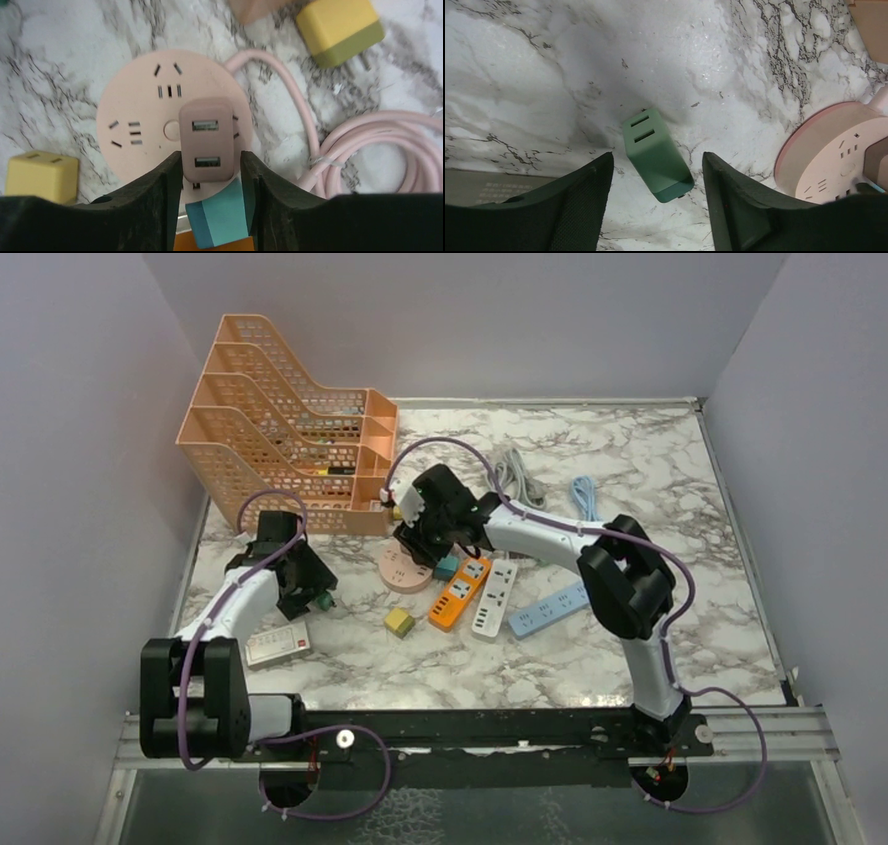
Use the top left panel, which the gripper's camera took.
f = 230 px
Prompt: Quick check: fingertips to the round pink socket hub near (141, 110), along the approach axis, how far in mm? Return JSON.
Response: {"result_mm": 25}

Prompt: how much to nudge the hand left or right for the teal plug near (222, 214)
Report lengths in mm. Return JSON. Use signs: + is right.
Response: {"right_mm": 6}

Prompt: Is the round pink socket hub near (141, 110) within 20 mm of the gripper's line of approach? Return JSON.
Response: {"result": false}

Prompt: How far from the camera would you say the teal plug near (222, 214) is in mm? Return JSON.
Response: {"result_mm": 168}

